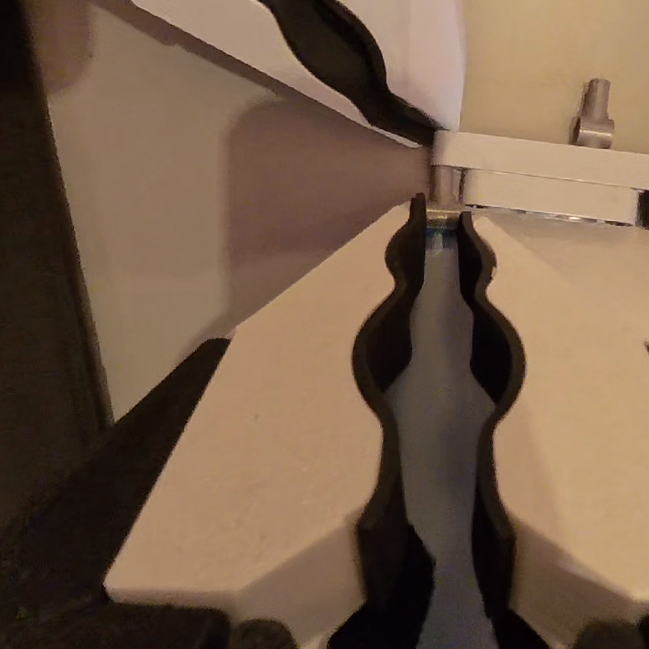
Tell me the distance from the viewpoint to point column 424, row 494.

The camera is 15.5 centimetres from point column 424, row 494.

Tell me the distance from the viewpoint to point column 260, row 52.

The camera is 12.5 centimetres from point column 260, row 52.

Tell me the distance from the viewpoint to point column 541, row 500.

The camera is 7.1 centimetres from point column 541, row 500.

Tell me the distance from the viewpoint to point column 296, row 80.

The camera is 13.0 centimetres from point column 296, row 80.

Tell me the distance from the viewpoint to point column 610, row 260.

The camera is 14.5 centimetres from point column 610, row 260.

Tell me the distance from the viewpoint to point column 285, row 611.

The camera is 6.9 centimetres from point column 285, row 611.

